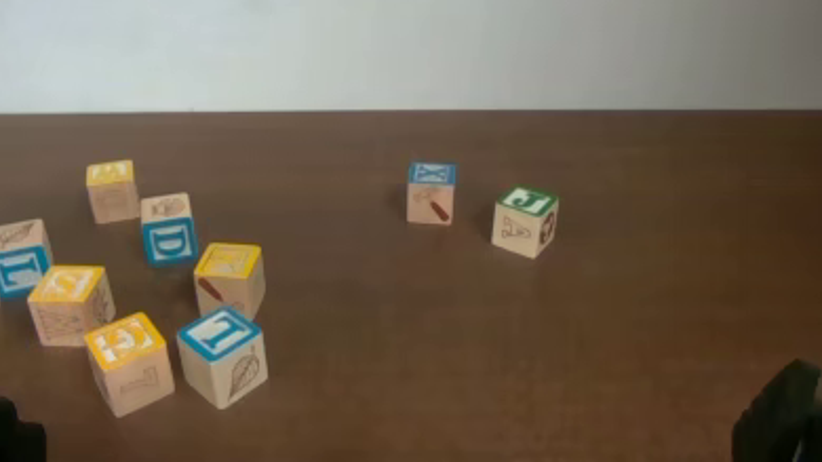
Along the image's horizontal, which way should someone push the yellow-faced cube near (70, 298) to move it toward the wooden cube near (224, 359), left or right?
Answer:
right
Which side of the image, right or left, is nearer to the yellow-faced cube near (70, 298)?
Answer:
left
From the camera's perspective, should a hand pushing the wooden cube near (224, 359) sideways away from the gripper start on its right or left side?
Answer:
right
